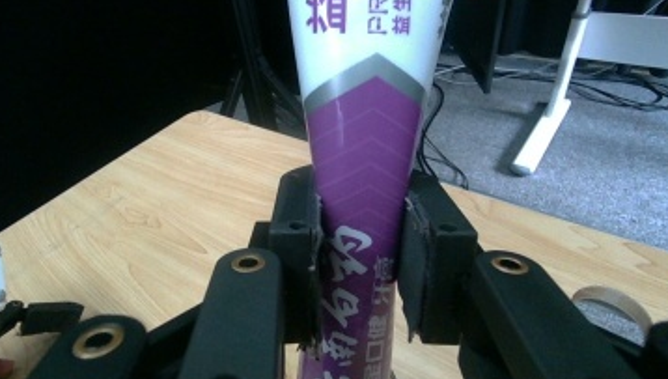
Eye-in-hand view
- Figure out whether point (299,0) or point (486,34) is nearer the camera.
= point (299,0)
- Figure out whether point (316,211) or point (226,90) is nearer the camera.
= point (316,211)
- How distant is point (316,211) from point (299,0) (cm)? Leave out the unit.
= 4
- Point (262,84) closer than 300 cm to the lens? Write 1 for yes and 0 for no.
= 1
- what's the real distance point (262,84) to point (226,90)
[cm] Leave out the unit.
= 14
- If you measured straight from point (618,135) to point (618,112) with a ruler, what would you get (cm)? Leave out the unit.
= 15
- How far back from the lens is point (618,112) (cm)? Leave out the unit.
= 149
